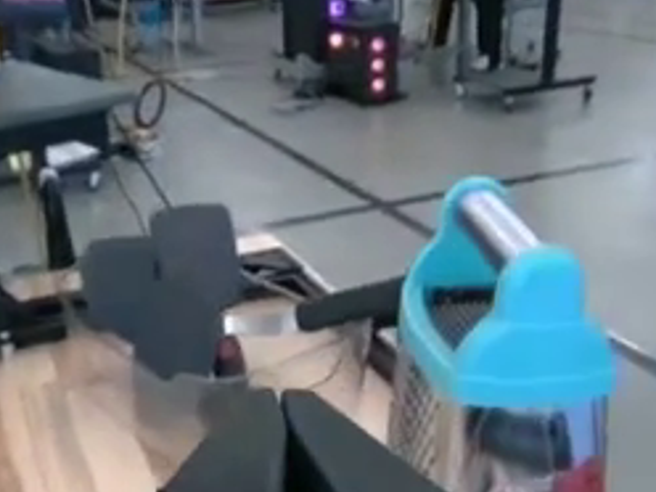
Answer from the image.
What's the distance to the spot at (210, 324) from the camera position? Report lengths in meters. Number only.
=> 0.7
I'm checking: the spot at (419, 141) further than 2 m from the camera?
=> Yes.
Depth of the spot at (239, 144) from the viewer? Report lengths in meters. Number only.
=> 4.5
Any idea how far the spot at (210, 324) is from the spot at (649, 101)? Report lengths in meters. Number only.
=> 4.8
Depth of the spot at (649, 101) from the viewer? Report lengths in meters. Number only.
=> 5.0
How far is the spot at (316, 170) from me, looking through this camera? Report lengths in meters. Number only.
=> 4.0
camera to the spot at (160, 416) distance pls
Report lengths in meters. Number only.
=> 0.7
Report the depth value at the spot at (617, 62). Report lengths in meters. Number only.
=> 5.6
